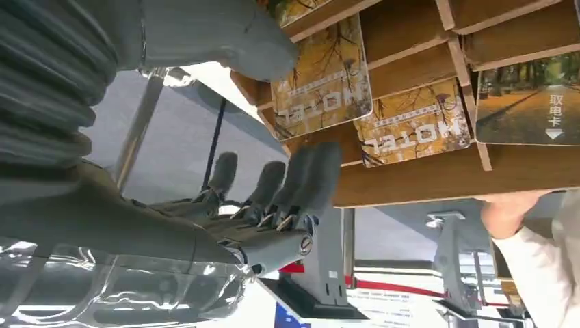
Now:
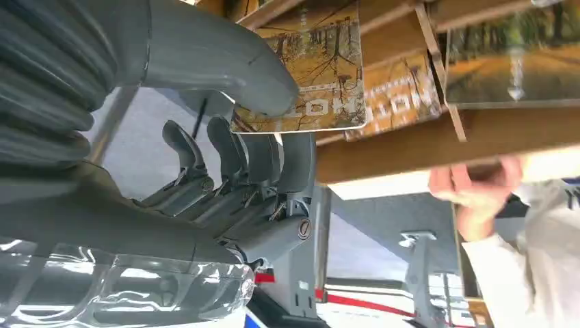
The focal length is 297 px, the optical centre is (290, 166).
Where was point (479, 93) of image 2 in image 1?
[512, 131]
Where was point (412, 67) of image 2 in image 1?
[440, 95]
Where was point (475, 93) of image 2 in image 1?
[508, 131]
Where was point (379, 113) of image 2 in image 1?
[403, 142]
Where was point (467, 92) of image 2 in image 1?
[499, 130]
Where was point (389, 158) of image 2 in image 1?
[412, 183]
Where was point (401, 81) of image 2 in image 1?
[426, 110]
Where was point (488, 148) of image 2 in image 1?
[519, 179]
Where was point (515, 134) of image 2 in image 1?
[549, 166]
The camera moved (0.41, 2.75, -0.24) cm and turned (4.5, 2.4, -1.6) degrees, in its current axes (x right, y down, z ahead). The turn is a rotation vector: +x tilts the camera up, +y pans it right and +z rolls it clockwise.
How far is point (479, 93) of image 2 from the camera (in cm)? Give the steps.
Match in image 1: (512, 131)
Lens distortion: small
With the camera's turn undone = (512, 131) rotated by (-4.5, -2.4, 1.6) degrees = (493, 161)
Disparity in y = 161 - 93 = 68 px
Pixels from centre = 161 - 166 = -5 px
Depth = (focal length · move down - pixels from centre · move ahead) / disparity = (297 · 2.75 - (-5) · (-0.24)) / 68 = (816.75 - 1.2) / 68 = 815.55 / 68 = 12.0 cm
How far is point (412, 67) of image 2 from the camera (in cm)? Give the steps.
Match in image 1: (440, 95)
Lens distortion: small
With the camera's turn undone = (440, 95) rotated by (-4.5, -2.4, 1.6) degrees = (424, 124)
Disparity in y = 124 - 67 = 57 px
Pixels from centre = 124 - 166 = -42 px
Depth = (focal length · move down - pixels from centre · move ahead) / disparity = (297 · 2.75 - (-42) · (-0.24)) / 57 = (816.75 - 10.08) / 57 = 806.67 / 57 = 14.2 cm
